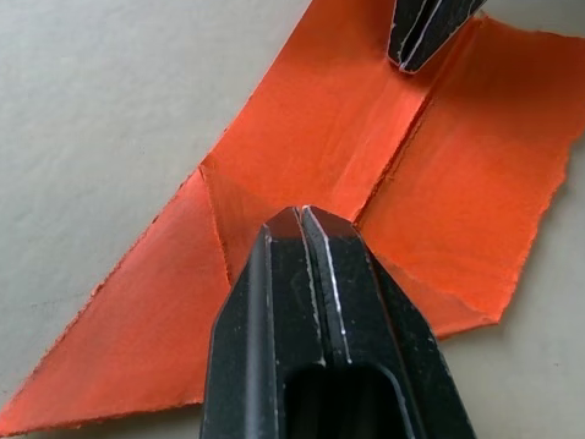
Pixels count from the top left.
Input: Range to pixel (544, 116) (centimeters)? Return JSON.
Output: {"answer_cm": 12}
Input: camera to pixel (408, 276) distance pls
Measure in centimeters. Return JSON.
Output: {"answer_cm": 11}
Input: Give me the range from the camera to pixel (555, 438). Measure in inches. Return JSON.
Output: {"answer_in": 4}
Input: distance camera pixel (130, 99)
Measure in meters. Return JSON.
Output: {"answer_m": 0.12}
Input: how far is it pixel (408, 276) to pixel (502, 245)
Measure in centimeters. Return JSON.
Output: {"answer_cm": 2}
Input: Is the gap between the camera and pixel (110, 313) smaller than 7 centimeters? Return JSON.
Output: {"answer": false}
